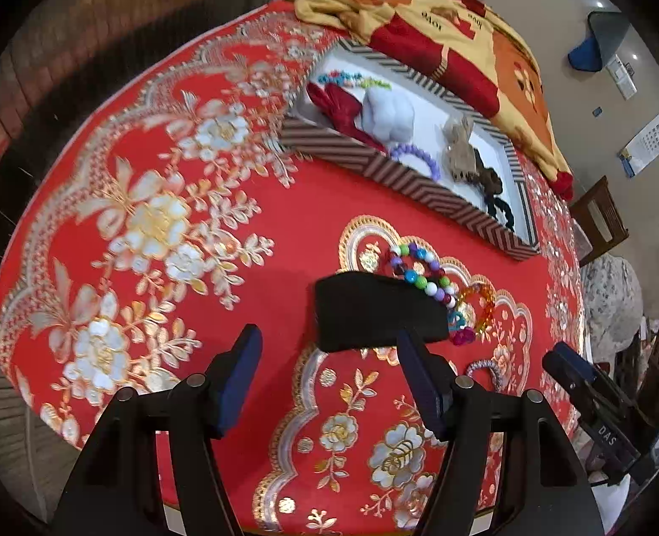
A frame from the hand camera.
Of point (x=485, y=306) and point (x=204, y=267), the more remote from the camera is point (x=485, y=306).
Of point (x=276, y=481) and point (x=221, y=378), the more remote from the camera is point (x=276, y=481).
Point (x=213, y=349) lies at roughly 15 centimetres from the camera.
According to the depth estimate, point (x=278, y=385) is 15 centimetres from the camera.
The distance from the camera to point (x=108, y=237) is 14 centimetres.
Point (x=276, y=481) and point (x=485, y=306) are 25 centimetres apart.
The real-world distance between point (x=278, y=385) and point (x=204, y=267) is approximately 9 centimetres.
